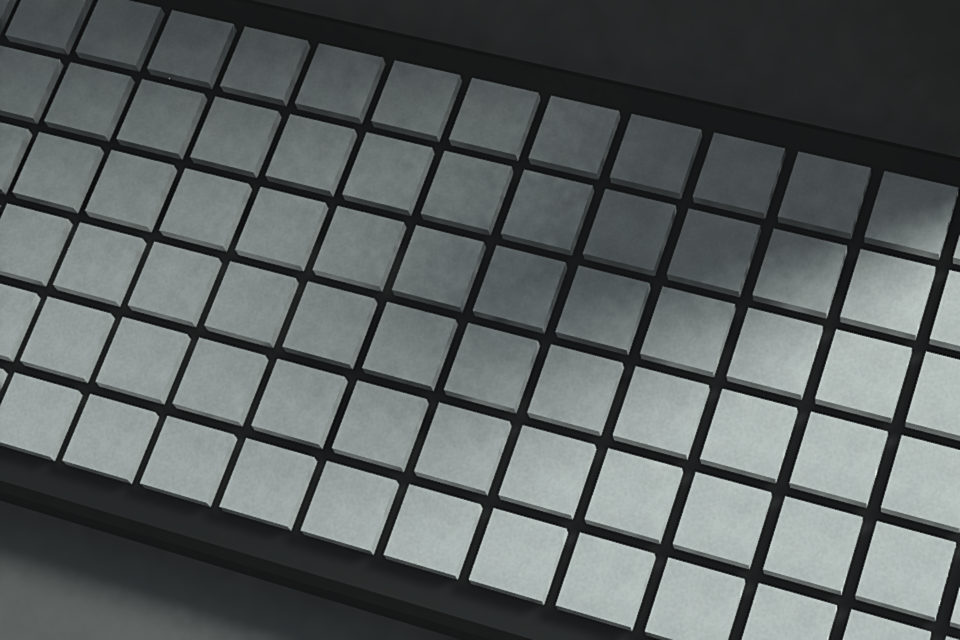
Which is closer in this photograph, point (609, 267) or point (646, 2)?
point (609, 267)

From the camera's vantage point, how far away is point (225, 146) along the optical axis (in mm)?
500

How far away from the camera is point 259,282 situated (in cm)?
48.5

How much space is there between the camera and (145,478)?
47.1 cm

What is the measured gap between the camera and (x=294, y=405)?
472 millimetres

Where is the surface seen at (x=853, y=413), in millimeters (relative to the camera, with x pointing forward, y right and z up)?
(453, 77, -19)

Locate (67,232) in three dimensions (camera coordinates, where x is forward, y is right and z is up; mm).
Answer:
(501, -94, 20)

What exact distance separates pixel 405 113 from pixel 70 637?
0.14m

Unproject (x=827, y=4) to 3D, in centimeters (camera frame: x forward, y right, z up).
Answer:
(50.7, 8.0, 7.3)

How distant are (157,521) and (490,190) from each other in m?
0.10

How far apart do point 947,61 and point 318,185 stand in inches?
5.70

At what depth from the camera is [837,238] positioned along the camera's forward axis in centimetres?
46.9

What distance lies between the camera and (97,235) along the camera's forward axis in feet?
1.63

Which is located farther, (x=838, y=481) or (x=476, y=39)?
(x=476, y=39)

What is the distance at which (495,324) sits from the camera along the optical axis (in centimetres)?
47.5

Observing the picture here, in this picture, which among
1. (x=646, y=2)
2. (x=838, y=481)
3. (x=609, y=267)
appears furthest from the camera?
(x=646, y=2)

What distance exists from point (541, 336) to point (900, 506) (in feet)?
0.28

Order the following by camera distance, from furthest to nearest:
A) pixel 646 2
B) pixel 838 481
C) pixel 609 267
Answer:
pixel 646 2, pixel 609 267, pixel 838 481

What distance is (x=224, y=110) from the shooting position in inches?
19.83

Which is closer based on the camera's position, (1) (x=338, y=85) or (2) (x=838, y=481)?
(2) (x=838, y=481)

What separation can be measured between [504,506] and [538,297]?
47 mm

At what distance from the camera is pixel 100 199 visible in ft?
1.64
